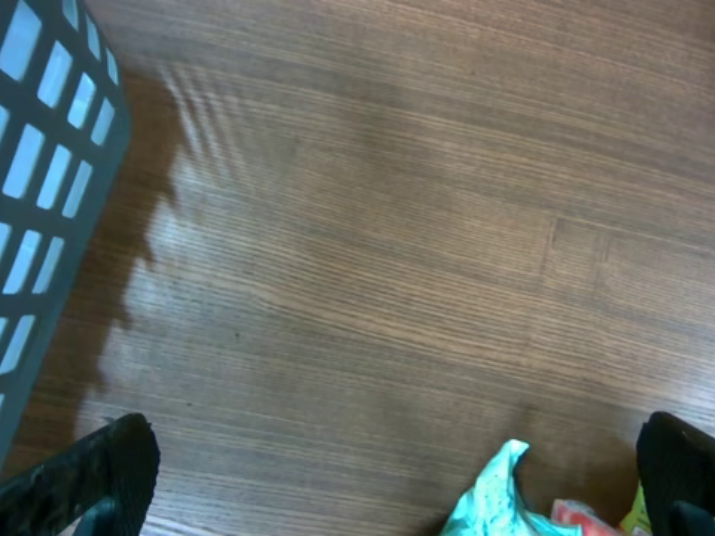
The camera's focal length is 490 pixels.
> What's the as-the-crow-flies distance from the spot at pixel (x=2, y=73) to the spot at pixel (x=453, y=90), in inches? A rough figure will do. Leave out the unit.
9
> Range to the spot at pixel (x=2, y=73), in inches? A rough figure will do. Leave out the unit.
7
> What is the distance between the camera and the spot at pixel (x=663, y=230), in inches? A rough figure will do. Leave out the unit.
11
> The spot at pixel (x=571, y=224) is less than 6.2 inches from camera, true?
nope
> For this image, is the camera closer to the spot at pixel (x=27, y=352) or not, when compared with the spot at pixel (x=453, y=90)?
yep
